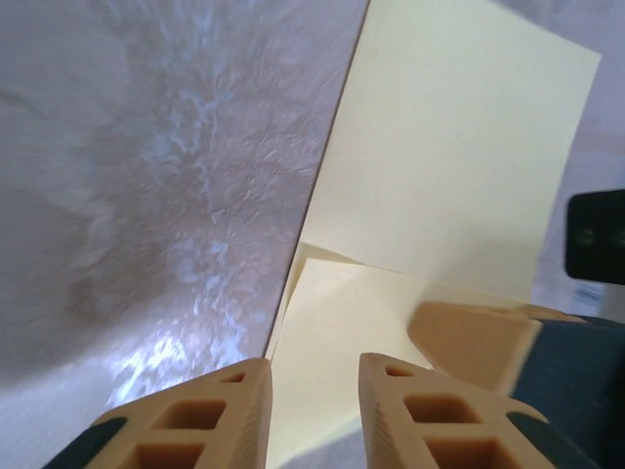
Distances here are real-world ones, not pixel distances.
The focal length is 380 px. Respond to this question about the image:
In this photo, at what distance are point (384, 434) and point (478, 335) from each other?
0.081m

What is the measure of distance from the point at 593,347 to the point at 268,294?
0.113 m

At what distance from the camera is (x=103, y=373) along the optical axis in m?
0.097

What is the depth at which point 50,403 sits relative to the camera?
90 millimetres

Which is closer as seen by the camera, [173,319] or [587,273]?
[173,319]

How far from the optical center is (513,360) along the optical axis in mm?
123

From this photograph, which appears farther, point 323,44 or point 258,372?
point 323,44

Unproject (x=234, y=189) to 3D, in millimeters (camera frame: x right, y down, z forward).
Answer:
(-21, -12, 107)

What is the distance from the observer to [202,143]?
3.81 inches

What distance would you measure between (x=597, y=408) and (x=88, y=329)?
162mm

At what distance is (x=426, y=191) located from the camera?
0.575 feet

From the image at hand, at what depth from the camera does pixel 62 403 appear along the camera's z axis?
9.2 cm

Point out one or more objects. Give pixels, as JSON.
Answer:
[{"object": "sheet", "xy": [459, 166]}]

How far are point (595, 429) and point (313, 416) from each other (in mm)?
105

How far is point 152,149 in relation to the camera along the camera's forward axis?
0.089 metres

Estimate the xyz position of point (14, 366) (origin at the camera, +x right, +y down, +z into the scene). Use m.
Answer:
(-0.064, 0.029, 0.082)

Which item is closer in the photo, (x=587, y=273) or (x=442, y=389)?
(x=442, y=389)

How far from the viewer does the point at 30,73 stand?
7.0 cm
